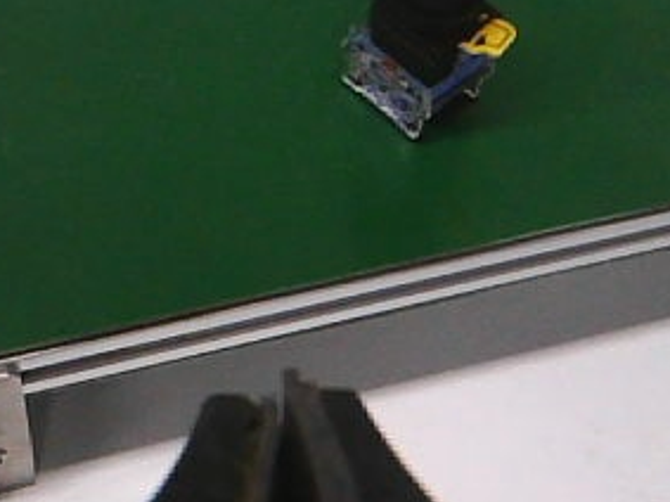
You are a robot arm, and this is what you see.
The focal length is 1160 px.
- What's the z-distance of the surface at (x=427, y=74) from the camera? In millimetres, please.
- 323 millimetres
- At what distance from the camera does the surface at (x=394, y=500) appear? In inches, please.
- 3.7 inches
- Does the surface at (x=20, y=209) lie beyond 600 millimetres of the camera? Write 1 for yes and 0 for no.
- 0
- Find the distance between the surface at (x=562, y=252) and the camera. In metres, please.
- 0.338 metres
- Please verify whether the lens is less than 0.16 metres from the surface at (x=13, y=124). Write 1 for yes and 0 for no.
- 0
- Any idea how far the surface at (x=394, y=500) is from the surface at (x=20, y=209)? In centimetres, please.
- 24.4 centimetres
